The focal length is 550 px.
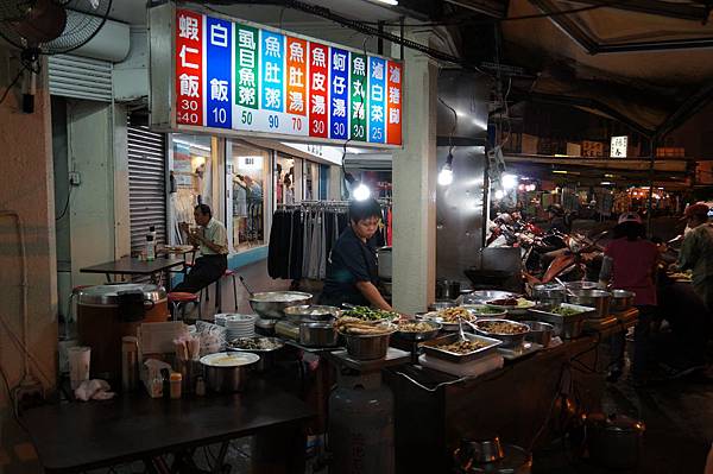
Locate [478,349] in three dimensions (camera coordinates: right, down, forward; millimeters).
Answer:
(901, 835, 4035)

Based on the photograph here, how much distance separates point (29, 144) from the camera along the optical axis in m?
3.45

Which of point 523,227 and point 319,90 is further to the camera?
point 523,227

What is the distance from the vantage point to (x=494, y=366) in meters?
4.05

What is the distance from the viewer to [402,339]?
4.36 metres

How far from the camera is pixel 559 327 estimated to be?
508 centimetres

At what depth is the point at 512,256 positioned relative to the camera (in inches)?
348

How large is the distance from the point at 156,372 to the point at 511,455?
8.44 ft

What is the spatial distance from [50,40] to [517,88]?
28.7 ft

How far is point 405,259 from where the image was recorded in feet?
23.3

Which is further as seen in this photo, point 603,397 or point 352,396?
point 603,397

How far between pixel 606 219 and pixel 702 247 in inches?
1031

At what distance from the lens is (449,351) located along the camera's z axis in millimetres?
3998

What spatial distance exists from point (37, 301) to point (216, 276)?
572 cm

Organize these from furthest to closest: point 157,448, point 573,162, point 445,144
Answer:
point 573,162 > point 445,144 > point 157,448

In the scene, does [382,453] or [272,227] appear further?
[272,227]

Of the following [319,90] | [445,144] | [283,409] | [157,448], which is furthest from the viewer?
[445,144]

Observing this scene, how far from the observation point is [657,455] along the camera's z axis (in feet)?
17.5

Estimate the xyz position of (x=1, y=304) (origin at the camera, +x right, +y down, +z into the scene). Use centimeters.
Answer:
(-221, 42, 340)

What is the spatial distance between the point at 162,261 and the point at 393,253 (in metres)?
3.81

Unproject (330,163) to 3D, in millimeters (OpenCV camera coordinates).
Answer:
(-1094, -3156, 23359)

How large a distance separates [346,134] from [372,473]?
3.28 metres

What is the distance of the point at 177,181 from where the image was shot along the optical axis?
38.1 ft
